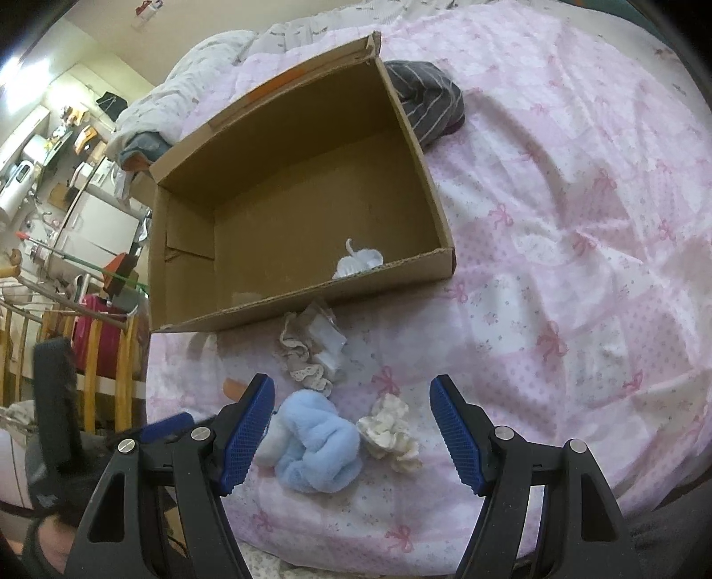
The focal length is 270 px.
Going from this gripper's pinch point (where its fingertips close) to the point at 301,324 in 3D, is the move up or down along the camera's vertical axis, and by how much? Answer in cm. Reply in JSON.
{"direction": "up", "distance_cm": 2.5}

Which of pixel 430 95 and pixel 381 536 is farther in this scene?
pixel 430 95

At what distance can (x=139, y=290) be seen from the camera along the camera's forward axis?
138.9cm

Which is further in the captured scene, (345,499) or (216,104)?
(216,104)

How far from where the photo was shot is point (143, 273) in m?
1.632

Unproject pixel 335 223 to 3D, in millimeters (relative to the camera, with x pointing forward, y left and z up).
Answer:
(268, 19, 86)

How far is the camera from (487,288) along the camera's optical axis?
191 mm

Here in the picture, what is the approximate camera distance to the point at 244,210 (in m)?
0.318

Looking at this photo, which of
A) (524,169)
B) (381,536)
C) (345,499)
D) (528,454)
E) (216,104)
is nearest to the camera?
(528,454)

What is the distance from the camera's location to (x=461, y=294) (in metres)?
0.205

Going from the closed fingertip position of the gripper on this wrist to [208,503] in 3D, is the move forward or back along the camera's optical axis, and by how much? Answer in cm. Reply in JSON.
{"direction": "back", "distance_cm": 8.2}

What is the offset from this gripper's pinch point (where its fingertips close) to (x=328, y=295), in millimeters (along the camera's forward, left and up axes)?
(62, 19, 46)

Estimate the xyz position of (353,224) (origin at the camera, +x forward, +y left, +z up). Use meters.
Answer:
(0.261, 0.000, 0.083)

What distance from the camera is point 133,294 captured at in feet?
4.567

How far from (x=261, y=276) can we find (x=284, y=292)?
1.55 inches

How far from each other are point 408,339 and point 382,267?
0.246ft

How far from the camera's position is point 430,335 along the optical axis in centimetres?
19.4

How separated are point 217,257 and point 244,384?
17.8 cm

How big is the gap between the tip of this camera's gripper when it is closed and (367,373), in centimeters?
8.7

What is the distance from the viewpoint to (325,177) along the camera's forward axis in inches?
10.93

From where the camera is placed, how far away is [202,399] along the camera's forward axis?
27.7 cm

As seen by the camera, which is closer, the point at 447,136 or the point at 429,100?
the point at 429,100

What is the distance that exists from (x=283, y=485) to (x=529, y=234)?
31.0 centimetres

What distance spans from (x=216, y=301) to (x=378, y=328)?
225 mm

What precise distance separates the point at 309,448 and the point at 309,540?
0.348 ft

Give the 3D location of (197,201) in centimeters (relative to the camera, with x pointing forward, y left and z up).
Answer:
(30.7, 21.2, 14.6)

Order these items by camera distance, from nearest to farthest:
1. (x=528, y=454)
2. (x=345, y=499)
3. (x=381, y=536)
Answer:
1. (x=528, y=454)
2. (x=381, y=536)
3. (x=345, y=499)
